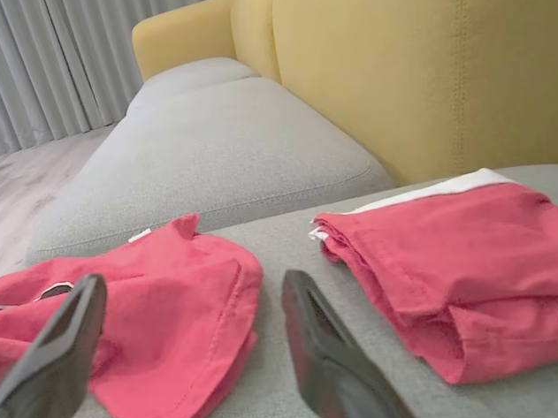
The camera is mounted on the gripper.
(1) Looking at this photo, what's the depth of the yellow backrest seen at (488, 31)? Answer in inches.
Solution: 21.4 inches from the camera.
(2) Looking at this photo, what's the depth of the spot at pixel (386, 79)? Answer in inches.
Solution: 27.7 inches from the camera.
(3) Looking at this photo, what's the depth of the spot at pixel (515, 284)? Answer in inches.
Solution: 8.9 inches from the camera.
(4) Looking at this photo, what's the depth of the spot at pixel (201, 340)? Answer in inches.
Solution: 9.4 inches from the camera.
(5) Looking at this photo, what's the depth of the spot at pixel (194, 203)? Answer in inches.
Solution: 23.6 inches from the camera.
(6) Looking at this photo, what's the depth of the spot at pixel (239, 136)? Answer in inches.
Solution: 30.5 inches from the camera.
